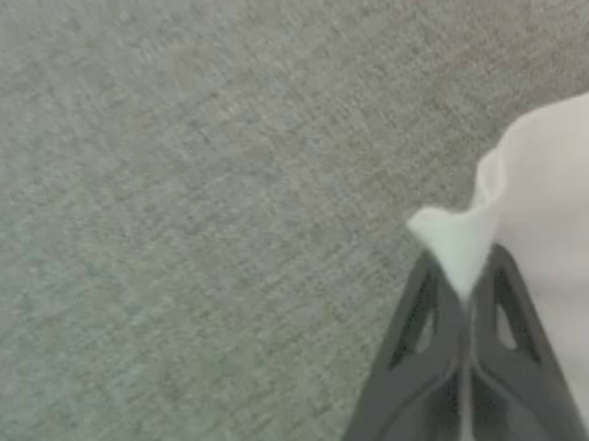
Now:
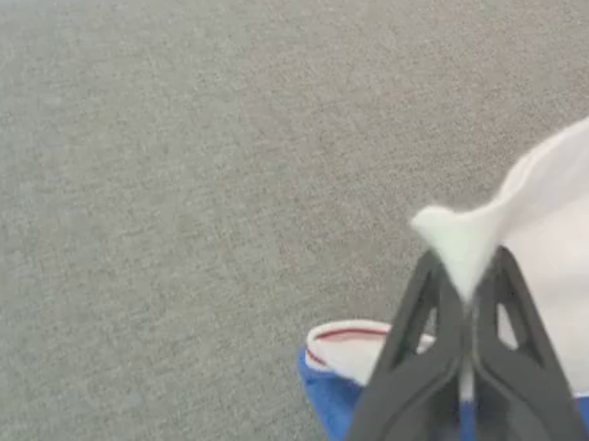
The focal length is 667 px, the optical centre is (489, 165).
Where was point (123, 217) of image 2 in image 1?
out of view
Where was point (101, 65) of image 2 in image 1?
[27, 91]
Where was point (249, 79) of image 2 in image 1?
[359, 75]
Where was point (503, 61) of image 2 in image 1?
out of view
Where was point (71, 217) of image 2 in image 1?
out of view
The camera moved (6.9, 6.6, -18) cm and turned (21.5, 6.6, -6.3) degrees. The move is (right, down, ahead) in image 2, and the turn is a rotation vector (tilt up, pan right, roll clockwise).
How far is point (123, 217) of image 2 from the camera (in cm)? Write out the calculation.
In image 1: out of view, so can't triangulate
Depth by eye ≈ 24.3 cm
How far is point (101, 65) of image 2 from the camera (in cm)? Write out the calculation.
In image 1: (27, 91)
Lens distortion: too large to triangulate
Depth by eye ≈ 29.5 cm
